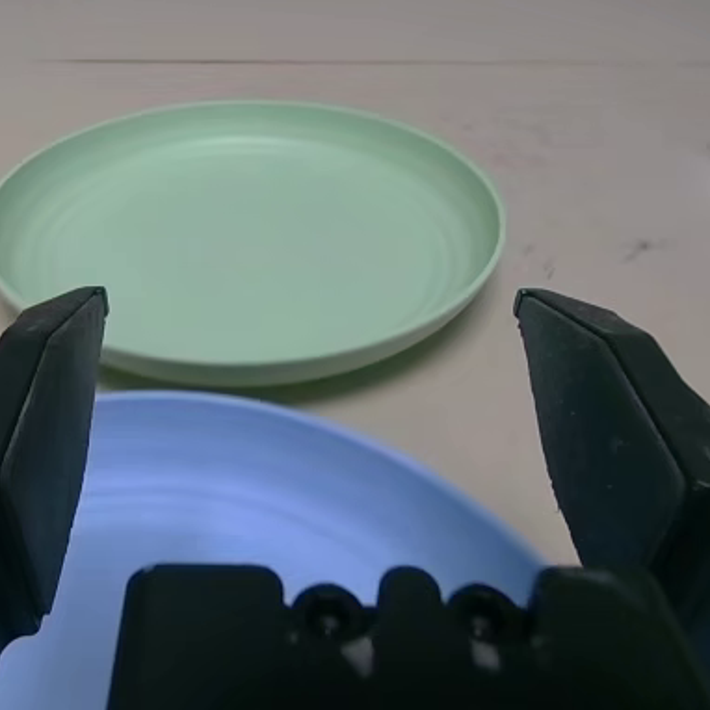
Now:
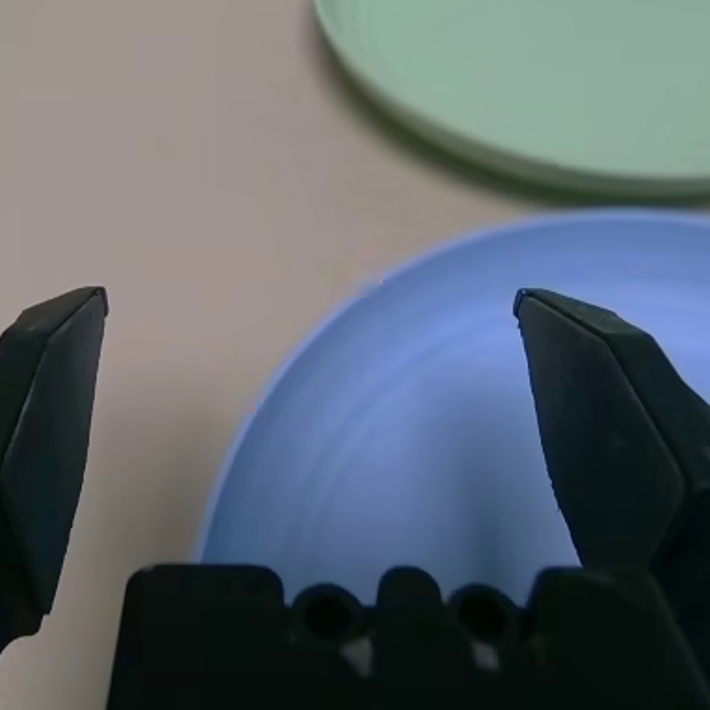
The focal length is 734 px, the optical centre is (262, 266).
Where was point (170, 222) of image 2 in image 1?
out of view
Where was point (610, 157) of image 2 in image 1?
[222, 350]
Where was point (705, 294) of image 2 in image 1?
[248, 472]
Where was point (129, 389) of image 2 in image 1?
out of view
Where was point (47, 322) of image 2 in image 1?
on the gripper
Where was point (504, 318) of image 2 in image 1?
hidden
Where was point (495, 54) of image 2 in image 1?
[158, 264]
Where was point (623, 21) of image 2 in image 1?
[283, 241]
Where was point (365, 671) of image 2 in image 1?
on the gripper
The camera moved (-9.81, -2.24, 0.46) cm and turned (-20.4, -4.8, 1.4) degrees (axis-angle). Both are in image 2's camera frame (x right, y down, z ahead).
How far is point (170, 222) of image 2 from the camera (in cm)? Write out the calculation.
Same point in image 1: out of view, so can't triangulate
Estimated depth ~ 22.5 cm
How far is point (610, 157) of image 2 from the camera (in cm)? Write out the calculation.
Same point in image 1: (222, 350)
Lens distortion: small
Without the rotation = (222, 350) rotated by (20.4, 4.8, -1.4) degrees = (283, 85)
Parallax in x = 283 - 610 = -327 px
Pixels from centre = 283 - 262 = 21 px
Depth = (focal length * move right - pixels from centre * move ahead) / parallax = (734 * (-9.81) - 21 * 0.46) / (-327) = (-7200.54 - 9.66) / (-327) = -7210.2 / (-327) = 22.0 cm
